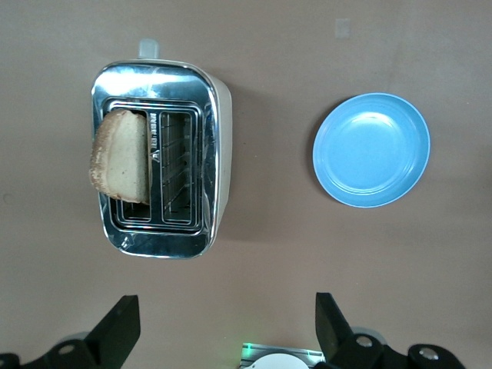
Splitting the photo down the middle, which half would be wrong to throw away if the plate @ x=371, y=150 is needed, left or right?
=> right
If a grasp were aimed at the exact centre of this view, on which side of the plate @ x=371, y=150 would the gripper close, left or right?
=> left
